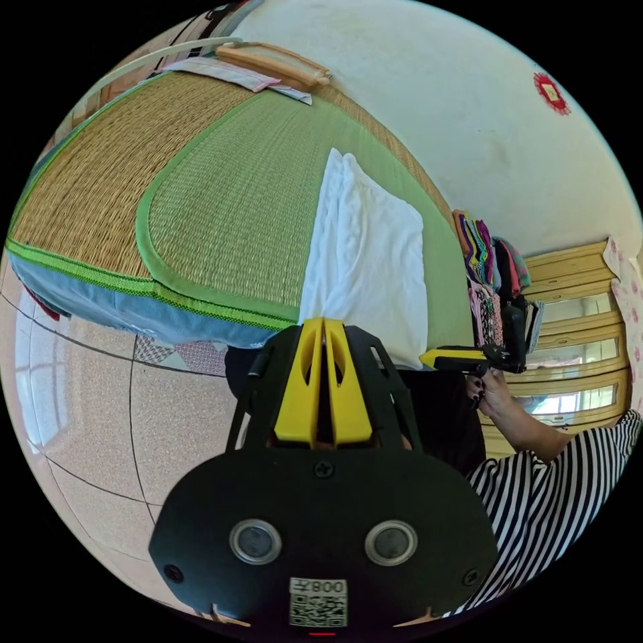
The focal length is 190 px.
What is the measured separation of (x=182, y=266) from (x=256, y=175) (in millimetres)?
198

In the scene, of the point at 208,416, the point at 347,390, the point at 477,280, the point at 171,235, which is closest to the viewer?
the point at 347,390

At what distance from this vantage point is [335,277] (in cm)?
28.9

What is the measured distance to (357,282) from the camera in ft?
1.04

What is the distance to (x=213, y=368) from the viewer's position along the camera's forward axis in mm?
768

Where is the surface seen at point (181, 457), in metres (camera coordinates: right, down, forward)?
(-0.691, 0.626, 0.607)

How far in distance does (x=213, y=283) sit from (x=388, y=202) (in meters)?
0.52

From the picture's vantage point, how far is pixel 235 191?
8.42 inches

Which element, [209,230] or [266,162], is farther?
[266,162]

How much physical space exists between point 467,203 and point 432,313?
1.40 metres

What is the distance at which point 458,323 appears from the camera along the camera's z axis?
0.74 meters

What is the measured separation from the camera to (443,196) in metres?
1.09

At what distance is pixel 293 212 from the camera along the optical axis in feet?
0.90

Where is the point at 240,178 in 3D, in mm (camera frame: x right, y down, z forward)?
(-130, -230, 218)

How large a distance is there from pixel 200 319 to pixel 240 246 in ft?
0.34

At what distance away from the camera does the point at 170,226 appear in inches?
6.18

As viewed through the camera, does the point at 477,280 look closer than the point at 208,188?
No

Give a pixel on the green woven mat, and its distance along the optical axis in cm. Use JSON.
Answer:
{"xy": [228, 201], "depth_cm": 20.7}

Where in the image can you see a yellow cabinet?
(577, 335)
